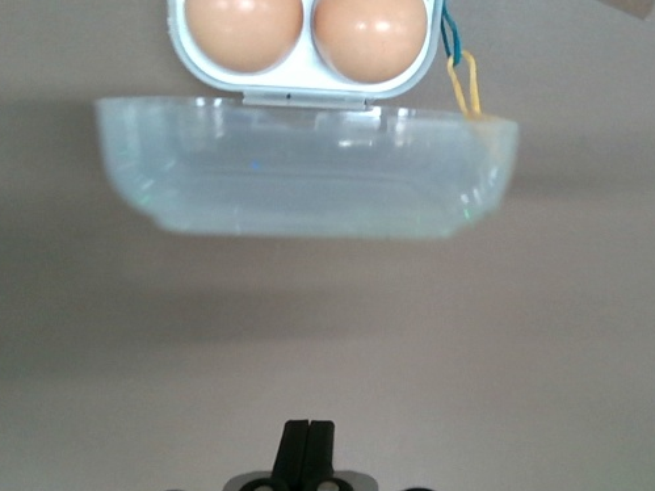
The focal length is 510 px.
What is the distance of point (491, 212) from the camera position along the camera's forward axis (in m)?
0.267

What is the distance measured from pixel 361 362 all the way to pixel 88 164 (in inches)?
7.10

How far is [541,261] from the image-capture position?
0.282 meters

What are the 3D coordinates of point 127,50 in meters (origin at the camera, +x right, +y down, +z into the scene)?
(-0.087, -0.085, 0.225)

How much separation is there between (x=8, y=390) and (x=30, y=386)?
0.041 feet

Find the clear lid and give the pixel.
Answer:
(310, 183)

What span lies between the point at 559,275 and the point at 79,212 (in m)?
0.259

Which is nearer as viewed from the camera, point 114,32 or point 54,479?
point 114,32

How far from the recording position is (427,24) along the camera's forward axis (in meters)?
0.187

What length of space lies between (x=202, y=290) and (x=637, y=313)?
257 millimetres

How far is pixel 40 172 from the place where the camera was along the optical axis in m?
0.242

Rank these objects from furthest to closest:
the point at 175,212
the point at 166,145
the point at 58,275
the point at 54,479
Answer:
the point at 54,479 → the point at 58,275 → the point at 175,212 → the point at 166,145

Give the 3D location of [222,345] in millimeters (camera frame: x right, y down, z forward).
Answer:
(-59, 57, 288)

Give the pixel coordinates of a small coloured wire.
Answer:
(460,66)

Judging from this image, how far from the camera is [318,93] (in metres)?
0.198

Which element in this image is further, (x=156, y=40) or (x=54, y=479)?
(x=54, y=479)

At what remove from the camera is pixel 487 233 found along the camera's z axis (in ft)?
0.893

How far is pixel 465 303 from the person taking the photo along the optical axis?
28.9cm

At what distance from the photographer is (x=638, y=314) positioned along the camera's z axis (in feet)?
0.990
